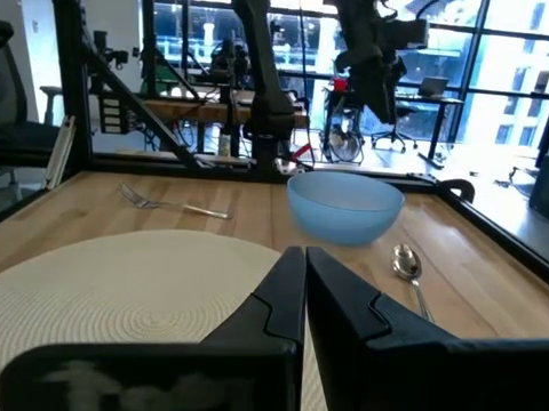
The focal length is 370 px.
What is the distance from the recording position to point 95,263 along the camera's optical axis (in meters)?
0.428

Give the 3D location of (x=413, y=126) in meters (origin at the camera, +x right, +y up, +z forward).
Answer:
(1.716, 0.982, 4.575)

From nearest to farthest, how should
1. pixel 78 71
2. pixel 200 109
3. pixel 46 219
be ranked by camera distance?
pixel 46 219
pixel 78 71
pixel 200 109

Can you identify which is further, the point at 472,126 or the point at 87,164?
the point at 472,126

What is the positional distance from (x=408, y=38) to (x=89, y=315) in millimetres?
510

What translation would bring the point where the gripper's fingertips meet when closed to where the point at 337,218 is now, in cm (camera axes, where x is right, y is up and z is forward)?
(7.2, 0.1, 38.2)

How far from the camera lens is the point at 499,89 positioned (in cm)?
426.0

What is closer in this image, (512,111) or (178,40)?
(178,40)

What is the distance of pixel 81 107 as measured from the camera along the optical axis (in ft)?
2.263

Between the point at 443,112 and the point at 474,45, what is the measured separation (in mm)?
816

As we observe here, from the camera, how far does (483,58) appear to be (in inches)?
164.15

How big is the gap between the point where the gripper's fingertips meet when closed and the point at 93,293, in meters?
0.337

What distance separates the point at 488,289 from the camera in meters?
0.446

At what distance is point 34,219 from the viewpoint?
519 millimetres

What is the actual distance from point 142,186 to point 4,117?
204.2 cm

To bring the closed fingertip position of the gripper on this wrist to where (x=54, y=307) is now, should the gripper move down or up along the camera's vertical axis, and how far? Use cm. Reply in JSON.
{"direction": "down", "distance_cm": 7.8}

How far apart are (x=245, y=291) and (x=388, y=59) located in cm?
37.7

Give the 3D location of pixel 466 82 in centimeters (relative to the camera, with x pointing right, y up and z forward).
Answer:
(222.2, 142.6, 427.2)

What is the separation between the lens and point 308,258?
9.6cm

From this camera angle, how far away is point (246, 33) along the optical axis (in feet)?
2.331

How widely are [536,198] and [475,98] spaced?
65.96 inches

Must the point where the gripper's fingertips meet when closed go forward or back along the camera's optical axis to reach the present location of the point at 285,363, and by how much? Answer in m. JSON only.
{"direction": "back", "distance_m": 0.074}

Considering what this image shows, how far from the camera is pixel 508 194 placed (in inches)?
144.49

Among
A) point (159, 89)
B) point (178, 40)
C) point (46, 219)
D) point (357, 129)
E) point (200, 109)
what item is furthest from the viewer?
point (357, 129)

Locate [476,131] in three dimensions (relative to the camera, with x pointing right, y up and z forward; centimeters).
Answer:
(245.2, 89.6, 448.1)

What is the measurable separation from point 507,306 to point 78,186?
2.202 feet

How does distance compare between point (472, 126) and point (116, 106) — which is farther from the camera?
point (472, 126)
